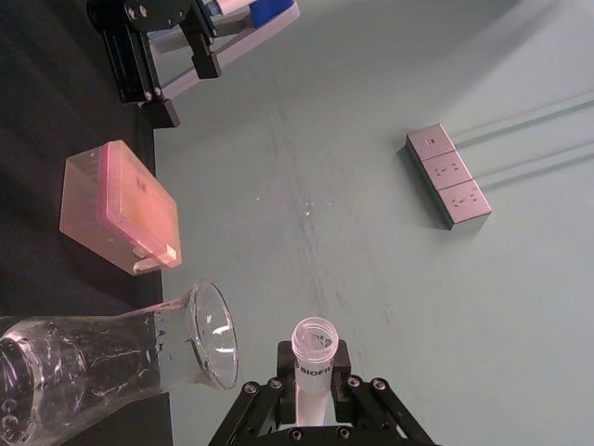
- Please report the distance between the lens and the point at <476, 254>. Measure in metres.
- around 0.764 m
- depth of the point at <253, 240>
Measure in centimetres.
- around 86.1 cm
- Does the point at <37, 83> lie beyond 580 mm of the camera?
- no
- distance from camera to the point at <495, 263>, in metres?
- around 0.749 m
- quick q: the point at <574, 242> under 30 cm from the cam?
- no
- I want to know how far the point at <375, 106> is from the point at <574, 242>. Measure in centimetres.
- around 55.6 cm
